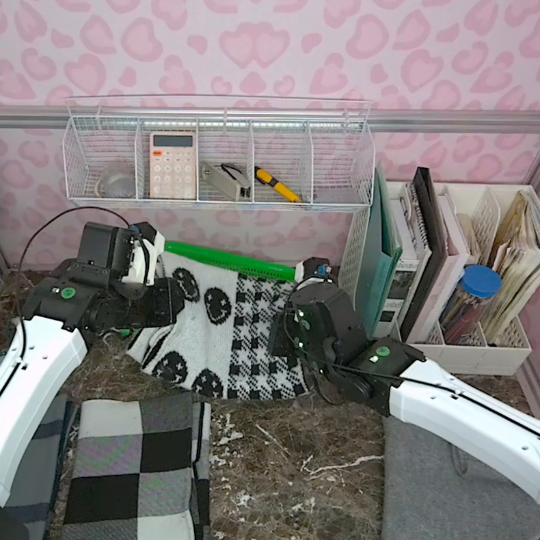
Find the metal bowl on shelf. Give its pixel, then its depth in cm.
(114, 186), 96.3 cm
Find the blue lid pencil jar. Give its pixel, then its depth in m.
(462, 322), 0.981 m
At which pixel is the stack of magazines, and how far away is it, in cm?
(525, 249), 88.8 cm
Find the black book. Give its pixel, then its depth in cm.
(423, 184), 93.5 cm
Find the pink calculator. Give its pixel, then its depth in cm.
(173, 153), 96.4 cm
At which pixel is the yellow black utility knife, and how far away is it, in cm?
(284, 191), 99.5 cm
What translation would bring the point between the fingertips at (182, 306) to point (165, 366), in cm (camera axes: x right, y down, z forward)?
-2.4, 9.1, -1.9
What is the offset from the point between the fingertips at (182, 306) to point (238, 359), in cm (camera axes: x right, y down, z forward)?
9.0, 8.8, 4.7
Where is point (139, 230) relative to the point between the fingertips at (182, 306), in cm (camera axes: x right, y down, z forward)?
-5.4, -10.7, -8.0
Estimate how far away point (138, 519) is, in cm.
84.0
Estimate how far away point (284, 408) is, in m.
0.991
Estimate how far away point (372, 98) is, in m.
0.961
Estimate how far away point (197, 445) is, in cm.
92.4
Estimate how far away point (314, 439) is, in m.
0.949
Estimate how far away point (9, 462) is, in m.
0.459
